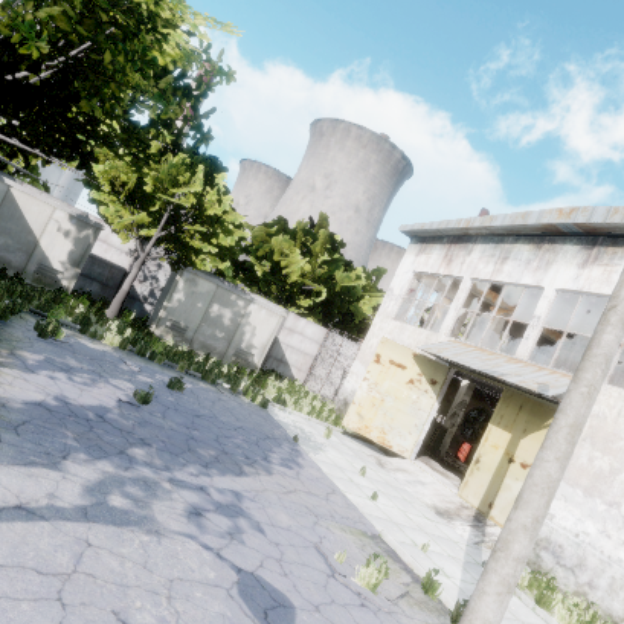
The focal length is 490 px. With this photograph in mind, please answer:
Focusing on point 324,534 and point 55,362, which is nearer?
point 324,534

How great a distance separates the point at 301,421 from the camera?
18.4 m

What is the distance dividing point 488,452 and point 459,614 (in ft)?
28.8

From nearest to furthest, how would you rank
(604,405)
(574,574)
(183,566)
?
(183,566) → (574,574) → (604,405)

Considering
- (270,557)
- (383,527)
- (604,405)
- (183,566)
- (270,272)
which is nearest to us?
(183,566)

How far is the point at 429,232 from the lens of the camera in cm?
2353

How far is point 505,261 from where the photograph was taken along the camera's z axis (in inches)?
742

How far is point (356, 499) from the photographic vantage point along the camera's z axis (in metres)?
12.0

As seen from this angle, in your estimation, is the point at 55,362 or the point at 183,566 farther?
the point at 55,362

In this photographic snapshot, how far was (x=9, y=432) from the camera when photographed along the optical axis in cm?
704

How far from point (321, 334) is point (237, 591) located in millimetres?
23089

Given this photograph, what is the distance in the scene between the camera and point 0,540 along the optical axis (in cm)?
484

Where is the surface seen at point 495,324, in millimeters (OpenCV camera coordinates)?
(8845, 575, 23882)

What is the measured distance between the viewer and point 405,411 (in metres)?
19.0

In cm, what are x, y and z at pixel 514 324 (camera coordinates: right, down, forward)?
(1163, 68, 2834)

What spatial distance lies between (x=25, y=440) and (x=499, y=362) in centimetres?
1376

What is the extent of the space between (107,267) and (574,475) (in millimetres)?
21072

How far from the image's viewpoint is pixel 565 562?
41.6 feet

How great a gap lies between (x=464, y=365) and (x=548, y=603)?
686 cm

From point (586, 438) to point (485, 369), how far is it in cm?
325

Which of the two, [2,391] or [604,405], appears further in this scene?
[604,405]

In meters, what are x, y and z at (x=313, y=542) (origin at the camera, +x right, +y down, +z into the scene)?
(0.01, 3.91, 8.36)

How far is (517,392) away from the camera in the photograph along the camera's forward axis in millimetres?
15937
